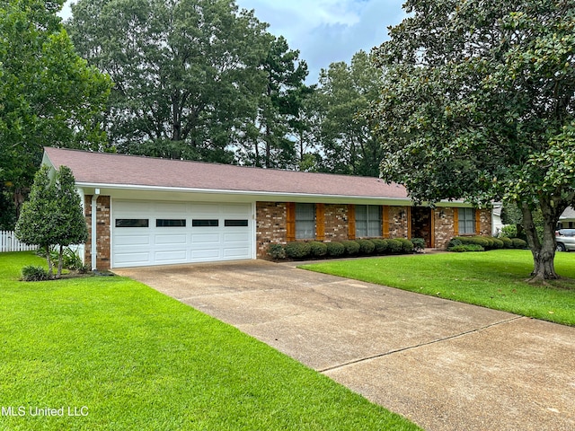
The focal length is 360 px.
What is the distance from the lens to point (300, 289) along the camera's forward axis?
295 inches

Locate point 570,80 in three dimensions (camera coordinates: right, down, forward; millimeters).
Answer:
(5468, -2608, 6992)

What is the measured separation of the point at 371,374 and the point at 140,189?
8288 millimetres

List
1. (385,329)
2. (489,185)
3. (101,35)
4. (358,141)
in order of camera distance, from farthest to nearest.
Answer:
(358,141)
(101,35)
(489,185)
(385,329)

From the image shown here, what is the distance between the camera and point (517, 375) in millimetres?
3449

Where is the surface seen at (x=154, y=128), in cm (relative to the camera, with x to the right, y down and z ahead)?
(-985, -640, 2675)

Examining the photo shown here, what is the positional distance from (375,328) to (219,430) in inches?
116

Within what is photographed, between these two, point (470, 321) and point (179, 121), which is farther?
point (179, 121)

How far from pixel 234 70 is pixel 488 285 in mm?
24267

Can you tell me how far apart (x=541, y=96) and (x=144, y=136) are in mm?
25173

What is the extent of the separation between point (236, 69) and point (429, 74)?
21.9 meters

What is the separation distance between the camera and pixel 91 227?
9.62 m

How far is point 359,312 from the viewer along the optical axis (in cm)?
575

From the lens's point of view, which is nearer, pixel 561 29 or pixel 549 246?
pixel 561 29

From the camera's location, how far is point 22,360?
11.2ft

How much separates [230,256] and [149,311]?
699cm

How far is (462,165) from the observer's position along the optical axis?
8.84 meters

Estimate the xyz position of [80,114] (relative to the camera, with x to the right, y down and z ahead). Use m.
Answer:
(-11.18, -5.45, 19.56)

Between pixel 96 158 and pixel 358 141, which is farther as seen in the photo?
pixel 358 141

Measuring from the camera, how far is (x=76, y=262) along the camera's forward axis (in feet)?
31.0

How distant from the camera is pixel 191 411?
2641 millimetres

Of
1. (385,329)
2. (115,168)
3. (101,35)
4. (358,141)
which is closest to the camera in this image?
(385,329)

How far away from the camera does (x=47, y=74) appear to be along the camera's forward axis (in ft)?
58.2
